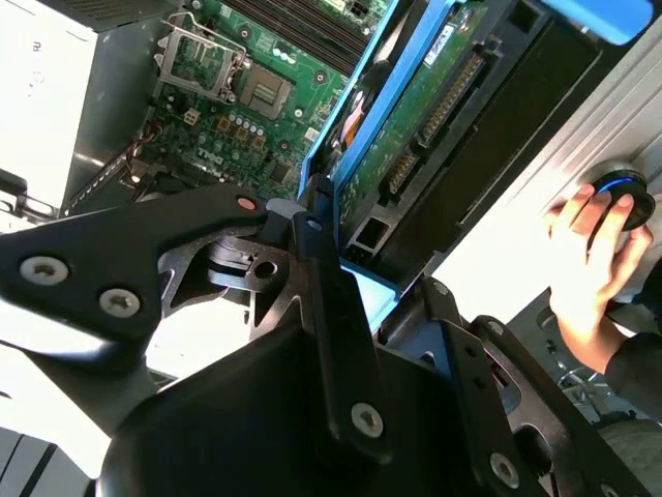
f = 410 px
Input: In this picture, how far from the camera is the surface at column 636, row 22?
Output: 8.4 cm
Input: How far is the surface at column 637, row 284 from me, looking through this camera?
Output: 75.0 cm
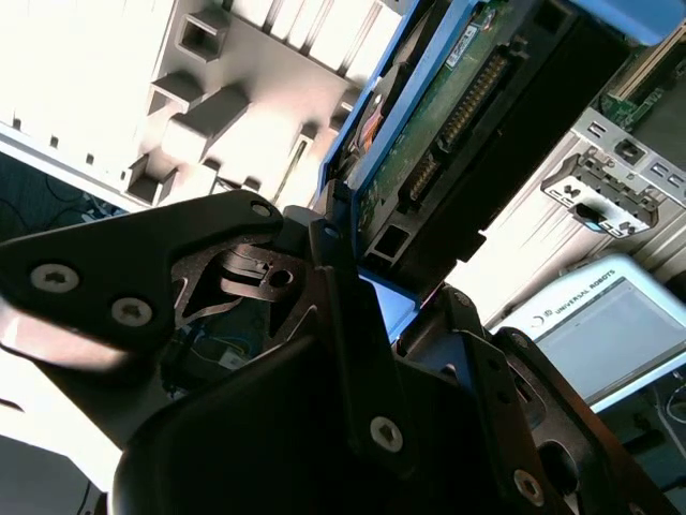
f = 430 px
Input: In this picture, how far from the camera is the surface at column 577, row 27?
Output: 9.0 cm
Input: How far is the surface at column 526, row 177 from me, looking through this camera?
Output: 10.8 cm
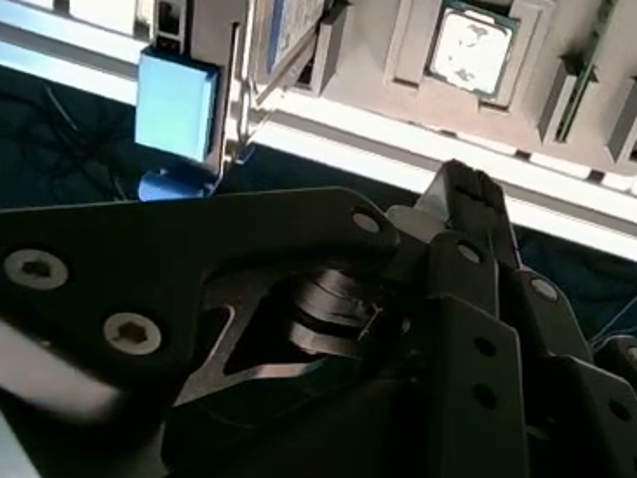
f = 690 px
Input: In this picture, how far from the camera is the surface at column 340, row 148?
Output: 36.0 cm
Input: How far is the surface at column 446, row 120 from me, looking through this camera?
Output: 33.4 cm
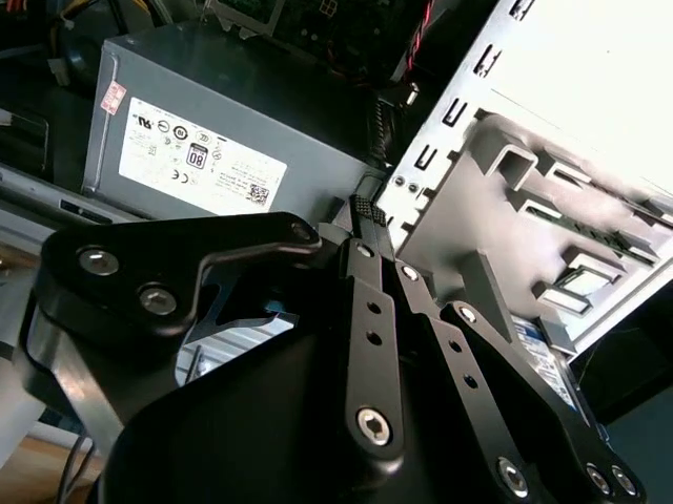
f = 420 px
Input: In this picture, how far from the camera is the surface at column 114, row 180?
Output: 21.3 cm
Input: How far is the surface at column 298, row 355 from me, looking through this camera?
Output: 8.2 cm
